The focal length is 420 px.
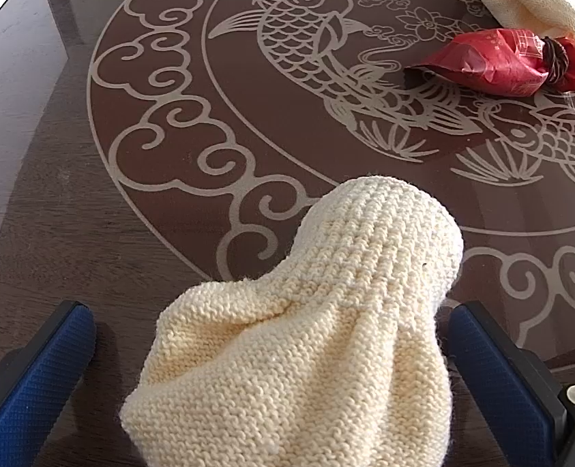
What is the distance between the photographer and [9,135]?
0.491 feet

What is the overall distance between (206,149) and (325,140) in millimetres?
44

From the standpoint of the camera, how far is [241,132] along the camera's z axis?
15.2 centimetres

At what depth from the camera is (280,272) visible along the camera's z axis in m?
0.090

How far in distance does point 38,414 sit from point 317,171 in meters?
0.114

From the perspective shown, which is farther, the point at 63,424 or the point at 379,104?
the point at 379,104

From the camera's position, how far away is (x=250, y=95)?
16.2cm

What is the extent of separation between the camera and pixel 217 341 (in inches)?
3.16

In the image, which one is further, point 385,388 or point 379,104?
point 379,104

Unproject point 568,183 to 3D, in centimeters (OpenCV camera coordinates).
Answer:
(11.8, -1.7, 14.6)

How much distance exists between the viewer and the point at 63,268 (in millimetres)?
123

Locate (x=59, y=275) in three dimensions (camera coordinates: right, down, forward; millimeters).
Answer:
(-73, 15, 122)

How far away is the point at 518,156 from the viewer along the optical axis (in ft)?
0.498

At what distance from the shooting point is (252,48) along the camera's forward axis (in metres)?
0.178

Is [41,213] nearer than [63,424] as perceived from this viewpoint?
No

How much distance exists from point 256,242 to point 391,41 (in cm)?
12.6

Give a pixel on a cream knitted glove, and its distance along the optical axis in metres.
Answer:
(299, 393), 0.069 metres

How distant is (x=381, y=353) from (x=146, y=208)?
0.307 feet
